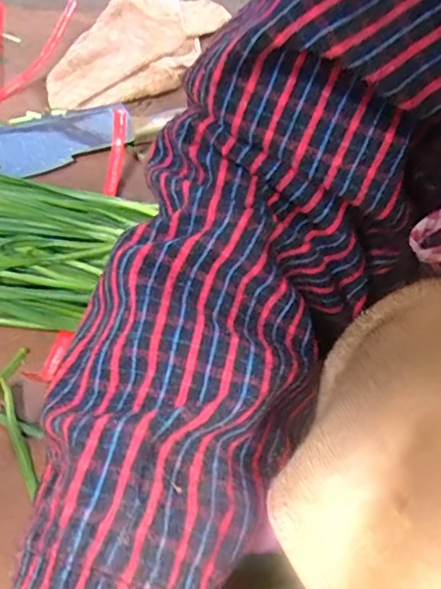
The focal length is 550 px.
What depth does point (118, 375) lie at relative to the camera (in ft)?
0.692

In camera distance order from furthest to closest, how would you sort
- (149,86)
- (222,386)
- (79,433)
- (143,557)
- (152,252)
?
(149,86)
(152,252)
(222,386)
(79,433)
(143,557)

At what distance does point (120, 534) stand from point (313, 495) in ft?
0.217

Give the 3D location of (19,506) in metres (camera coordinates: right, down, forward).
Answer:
(-0.123, 0.129, 0.320)

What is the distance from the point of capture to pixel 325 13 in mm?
200

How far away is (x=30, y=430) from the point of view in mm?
354

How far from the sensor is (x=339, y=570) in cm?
18.7

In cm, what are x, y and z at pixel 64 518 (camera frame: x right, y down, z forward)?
(-4.9, 7.1, 16.5)

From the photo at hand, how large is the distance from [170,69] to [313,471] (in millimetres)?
584

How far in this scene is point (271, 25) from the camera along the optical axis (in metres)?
0.207

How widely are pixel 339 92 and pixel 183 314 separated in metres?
0.107

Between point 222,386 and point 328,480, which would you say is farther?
point 222,386

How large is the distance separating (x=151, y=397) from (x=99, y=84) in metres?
0.511

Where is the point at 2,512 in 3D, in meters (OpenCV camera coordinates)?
(-0.132, 0.132, 0.316)

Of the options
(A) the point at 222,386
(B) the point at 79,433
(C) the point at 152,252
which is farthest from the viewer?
(C) the point at 152,252

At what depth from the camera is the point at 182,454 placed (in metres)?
0.190

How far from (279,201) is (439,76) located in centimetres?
8.3

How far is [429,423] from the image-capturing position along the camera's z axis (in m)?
0.181

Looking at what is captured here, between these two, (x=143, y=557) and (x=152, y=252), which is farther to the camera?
(x=152, y=252)

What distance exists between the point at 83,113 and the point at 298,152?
16.86 inches

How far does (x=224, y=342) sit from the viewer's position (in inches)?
8.32

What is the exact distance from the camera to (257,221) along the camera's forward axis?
0.231 m

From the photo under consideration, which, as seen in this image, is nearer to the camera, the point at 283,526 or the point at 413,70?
the point at 283,526
